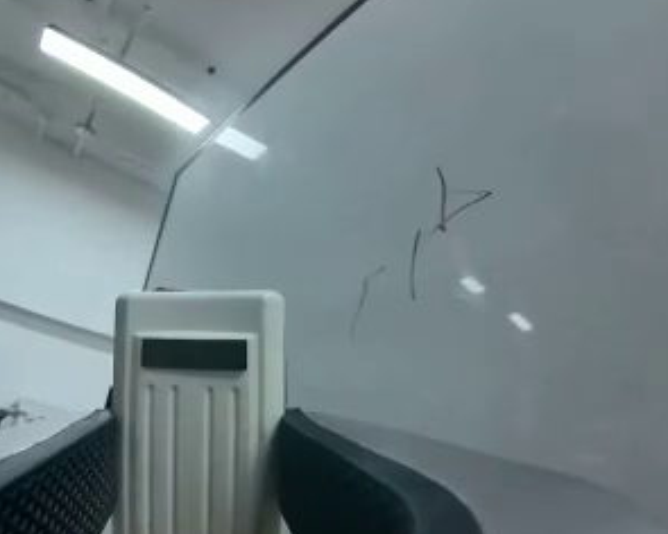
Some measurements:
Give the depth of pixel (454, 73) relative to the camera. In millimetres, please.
approximately 299 millimetres
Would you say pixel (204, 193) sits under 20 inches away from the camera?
no
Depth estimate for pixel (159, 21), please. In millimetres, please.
approximately 1769 millimetres
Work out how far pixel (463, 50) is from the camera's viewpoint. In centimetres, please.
approximately 29.7 centimetres
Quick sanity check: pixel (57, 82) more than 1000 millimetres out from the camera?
yes
